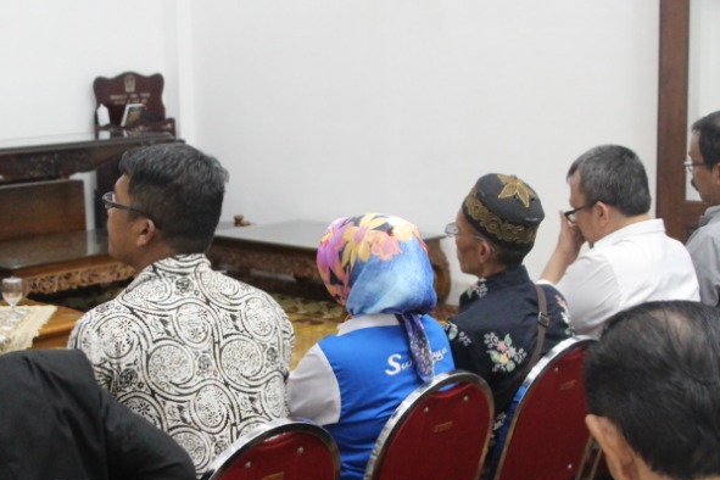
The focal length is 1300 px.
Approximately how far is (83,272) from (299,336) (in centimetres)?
129

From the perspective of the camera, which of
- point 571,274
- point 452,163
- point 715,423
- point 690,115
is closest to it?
point 715,423

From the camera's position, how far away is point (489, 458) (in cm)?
303

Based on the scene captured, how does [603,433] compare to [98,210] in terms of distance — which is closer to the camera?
[603,433]

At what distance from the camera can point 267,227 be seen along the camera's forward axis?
7.79 m

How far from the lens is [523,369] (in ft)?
10.2

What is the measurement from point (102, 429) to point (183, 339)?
1.33 ft

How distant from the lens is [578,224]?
372cm

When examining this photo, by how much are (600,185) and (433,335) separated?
959 mm

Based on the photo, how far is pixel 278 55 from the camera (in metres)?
7.94

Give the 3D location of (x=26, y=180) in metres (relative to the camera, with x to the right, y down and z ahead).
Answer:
(-1.95, -0.34, 7.56)

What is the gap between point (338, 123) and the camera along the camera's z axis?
7.73m

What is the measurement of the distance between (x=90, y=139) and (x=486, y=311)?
15.8 ft

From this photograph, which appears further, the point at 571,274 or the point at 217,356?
the point at 571,274

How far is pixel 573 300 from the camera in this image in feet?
11.6

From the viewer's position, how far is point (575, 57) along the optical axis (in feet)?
21.8

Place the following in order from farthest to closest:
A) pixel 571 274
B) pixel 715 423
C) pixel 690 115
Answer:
1. pixel 690 115
2. pixel 571 274
3. pixel 715 423

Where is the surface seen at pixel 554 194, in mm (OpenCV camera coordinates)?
(1013, -237, 6824)

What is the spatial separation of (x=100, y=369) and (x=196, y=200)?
1.36ft

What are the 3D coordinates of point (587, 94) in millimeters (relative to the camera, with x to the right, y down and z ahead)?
(1147, -733, 6623)

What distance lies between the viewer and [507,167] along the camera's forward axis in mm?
7000

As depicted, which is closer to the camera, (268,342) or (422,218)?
(268,342)

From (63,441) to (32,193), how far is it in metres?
5.70
